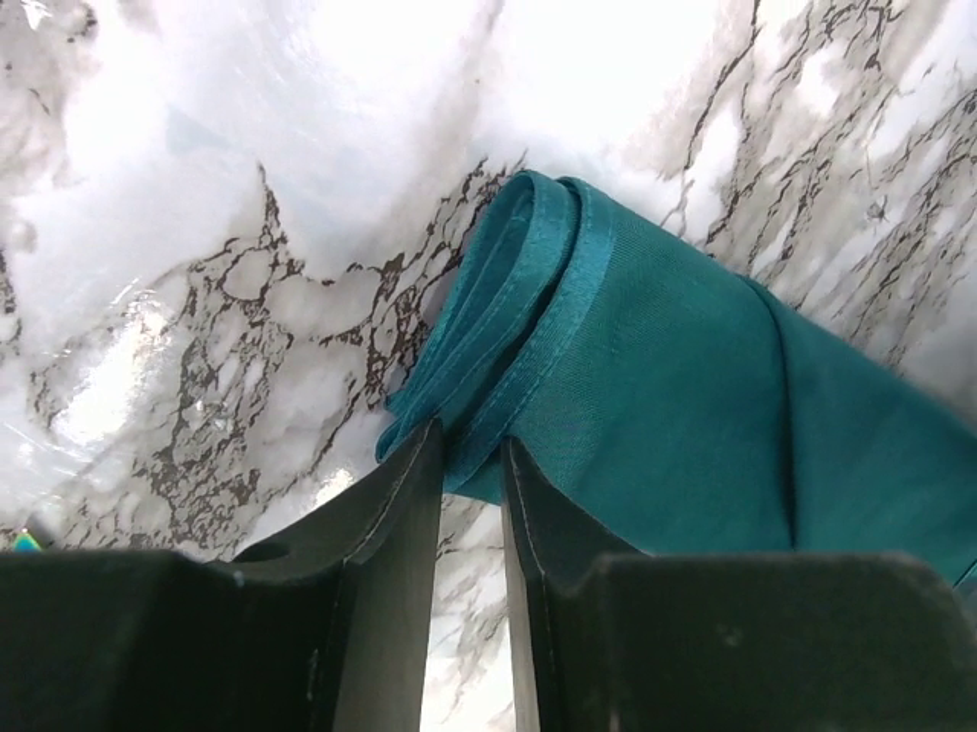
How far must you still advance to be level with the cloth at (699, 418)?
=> about 1.7 centimetres
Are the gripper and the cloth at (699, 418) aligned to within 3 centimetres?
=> no
